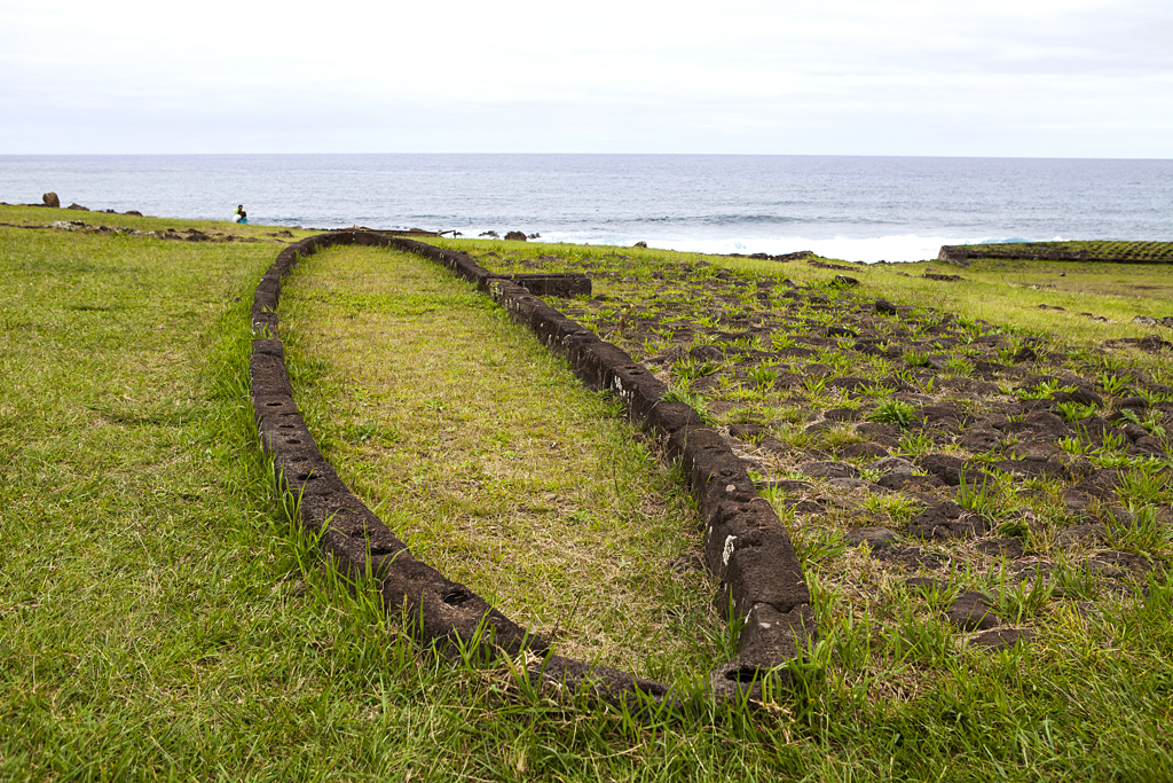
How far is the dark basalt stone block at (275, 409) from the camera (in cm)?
420.3
